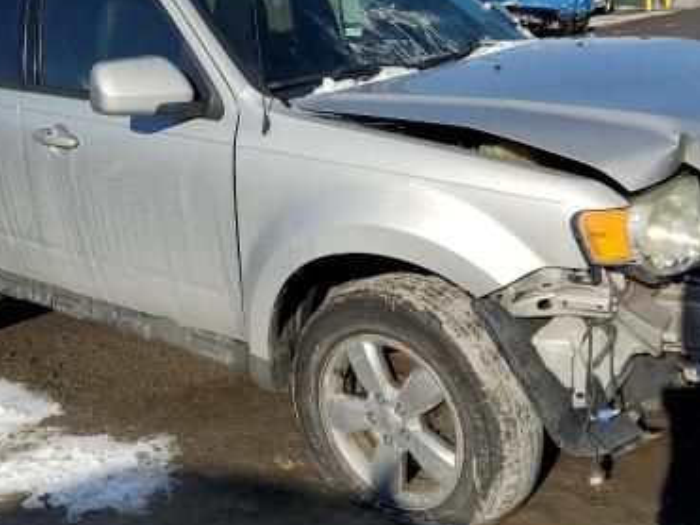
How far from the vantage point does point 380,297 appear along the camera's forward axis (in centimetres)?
291

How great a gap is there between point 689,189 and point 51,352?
11.2ft

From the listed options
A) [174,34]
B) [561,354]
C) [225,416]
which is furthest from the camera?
[225,416]

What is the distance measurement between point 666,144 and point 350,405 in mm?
1298

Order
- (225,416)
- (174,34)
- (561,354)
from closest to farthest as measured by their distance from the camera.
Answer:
(561,354), (174,34), (225,416)

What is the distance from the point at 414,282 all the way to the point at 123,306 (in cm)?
152

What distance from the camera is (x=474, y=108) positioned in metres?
2.85

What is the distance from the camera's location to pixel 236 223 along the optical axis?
10.7ft

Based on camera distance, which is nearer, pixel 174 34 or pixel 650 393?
pixel 650 393

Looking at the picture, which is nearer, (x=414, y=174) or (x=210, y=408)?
(x=414, y=174)

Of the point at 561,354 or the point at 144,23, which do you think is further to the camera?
the point at 144,23

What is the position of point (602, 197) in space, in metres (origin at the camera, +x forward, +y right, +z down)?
(2.56, 0.68, -0.18)

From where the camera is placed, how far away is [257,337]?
11.0 ft

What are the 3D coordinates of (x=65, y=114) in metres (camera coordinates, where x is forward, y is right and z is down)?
(3.75, -1.14, -0.59)

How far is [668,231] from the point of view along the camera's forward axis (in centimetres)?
268

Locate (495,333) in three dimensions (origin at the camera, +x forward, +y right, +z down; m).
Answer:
(2.69, 0.41, 0.20)

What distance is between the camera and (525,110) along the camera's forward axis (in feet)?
9.20

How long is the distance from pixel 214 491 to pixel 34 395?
1.35 metres

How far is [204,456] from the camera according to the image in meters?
3.74

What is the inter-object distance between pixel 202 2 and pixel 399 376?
1.52 m

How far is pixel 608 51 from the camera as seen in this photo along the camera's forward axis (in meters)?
3.57

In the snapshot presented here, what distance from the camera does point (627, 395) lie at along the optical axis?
9.09 ft

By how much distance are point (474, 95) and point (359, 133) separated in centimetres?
39
